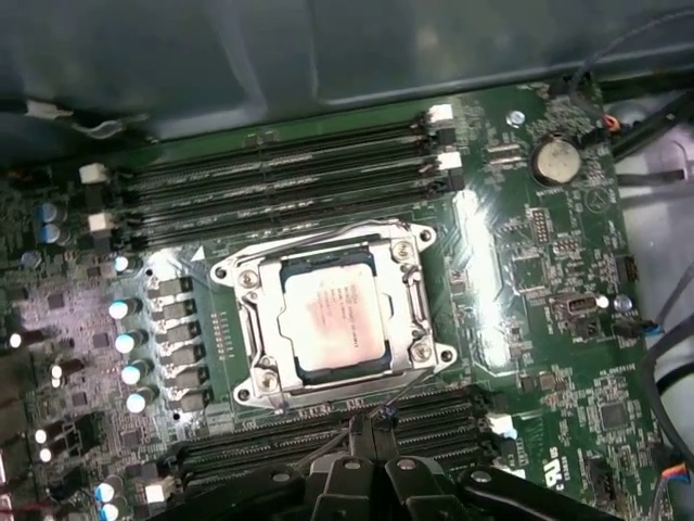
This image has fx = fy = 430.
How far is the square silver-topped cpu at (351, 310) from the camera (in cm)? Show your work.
Actual size ~ 8.4 cm
Edge pixels: (243, 331), (425, 296)
Size in the image = sqrt((425 - 243)**2 + (331 - 296)**2) = 185 px
Distance from the camera = focal length * actual size / size in the image = 430 * 8.4 / 185 = 19.5 cm
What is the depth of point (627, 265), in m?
0.201
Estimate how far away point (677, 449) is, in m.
0.196
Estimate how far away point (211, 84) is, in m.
0.157
